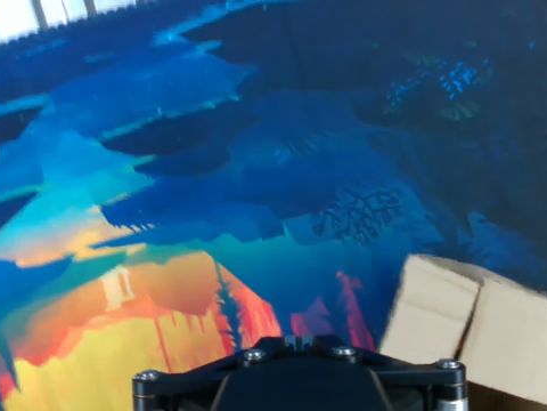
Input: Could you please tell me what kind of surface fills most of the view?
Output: A colourful, painted-looking printed surface
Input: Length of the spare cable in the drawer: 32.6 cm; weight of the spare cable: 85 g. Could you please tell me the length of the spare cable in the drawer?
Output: 32.6 cm
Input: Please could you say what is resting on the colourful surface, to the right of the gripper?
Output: A cardboard box
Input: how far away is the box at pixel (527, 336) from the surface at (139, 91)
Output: Roughly 0.331m in a straight line.
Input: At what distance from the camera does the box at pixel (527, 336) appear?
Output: Estimated at 0.283m.
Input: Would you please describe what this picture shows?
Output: A black gripper is seen at the bottom edge, over a vivid blue, orange and yellow printed surface with a cardboard box at the lower right.
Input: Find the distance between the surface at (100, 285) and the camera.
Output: Somewhere near 0.422m.
